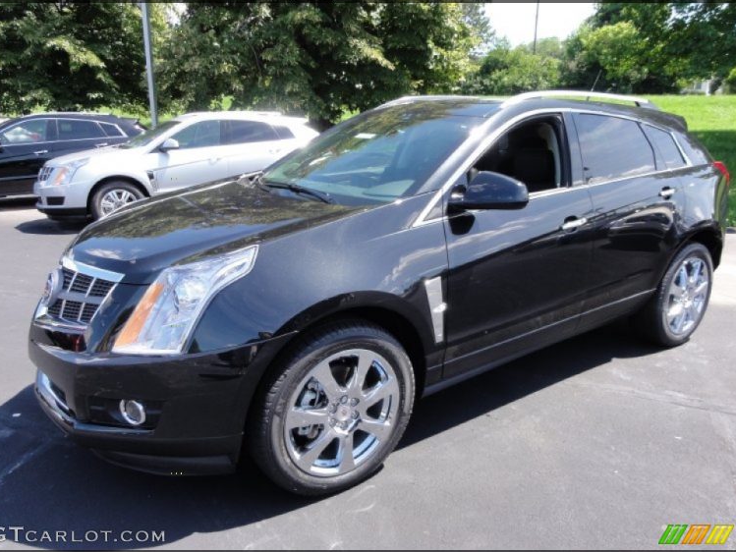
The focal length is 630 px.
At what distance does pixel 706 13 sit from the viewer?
12.7 meters

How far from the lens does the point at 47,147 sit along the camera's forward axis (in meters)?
10.8

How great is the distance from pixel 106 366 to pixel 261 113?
320 inches

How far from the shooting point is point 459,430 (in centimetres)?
343

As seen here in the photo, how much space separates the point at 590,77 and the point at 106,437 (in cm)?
4706

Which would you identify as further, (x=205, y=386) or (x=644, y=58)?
(x=644, y=58)

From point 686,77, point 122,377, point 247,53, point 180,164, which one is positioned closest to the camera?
point 122,377

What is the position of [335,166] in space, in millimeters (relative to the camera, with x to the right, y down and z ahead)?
(-190, -643, 3703)

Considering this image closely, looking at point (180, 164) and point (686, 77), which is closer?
point (180, 164)

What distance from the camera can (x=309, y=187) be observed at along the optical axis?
11.6 feet

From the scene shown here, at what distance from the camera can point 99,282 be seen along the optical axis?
2.69 m

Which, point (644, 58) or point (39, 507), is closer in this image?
point (39, 507)

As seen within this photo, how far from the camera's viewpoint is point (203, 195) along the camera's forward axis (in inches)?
143

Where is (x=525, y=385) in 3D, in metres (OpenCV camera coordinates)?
(0.99, 0.69, 3.98)

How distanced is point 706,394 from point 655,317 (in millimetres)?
664

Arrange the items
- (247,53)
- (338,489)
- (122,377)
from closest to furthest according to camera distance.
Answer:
1. (122,377)
2. (338,489)
3. (247,53)

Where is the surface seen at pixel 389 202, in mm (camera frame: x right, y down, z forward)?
(104, -351, 3027)

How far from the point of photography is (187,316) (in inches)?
96.7

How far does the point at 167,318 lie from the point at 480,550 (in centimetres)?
154

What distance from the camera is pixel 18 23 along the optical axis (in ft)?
54.4

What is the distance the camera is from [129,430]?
8.11 feet

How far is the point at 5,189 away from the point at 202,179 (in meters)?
3.99

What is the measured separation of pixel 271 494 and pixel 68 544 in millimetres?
842
